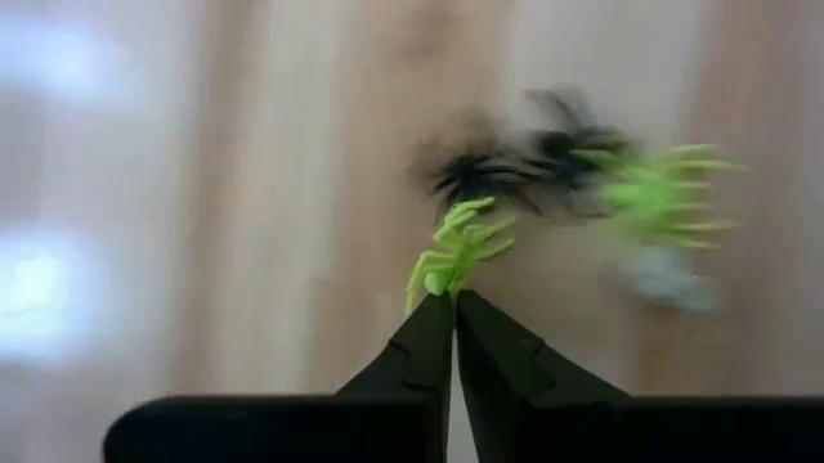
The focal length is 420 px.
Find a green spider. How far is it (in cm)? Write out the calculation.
Location: (650, 199)
Opposite edges: (663, 241), (676, 147)
Apparent span = sqrt((676 - 663)^2 + (241 - 147)^2) = 95 px
Actual span: about 2.2 cm
Distance = focal length * actual span / apparent span = 420 * 2.2 / 95 = 9.7 cm
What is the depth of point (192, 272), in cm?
12.2
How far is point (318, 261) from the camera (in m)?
0.115
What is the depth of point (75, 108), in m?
0.123
